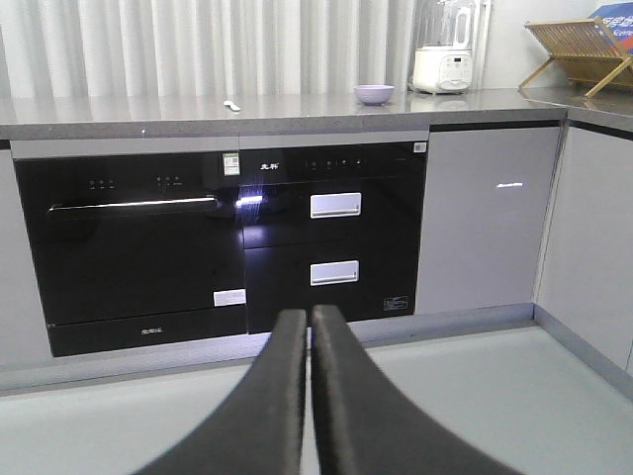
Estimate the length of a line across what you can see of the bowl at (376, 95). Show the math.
Physical size ≈ 11.8 cm
Edge pixels: (355, 95), (392, 95)
Size in the image = 392 - 355 = 37 px
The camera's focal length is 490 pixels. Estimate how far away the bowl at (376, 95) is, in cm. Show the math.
Distance = focal length × physical size / size in the image = 490 × 11.8 / 37 = 156.3 cm
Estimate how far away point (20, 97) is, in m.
1.776
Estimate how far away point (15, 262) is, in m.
1.344
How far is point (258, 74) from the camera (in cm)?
193.6
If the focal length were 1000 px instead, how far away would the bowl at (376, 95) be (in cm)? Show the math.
Distance = focal length × physical size / size in the image = 1000 × 11.8 / 37 = 318.9 cm
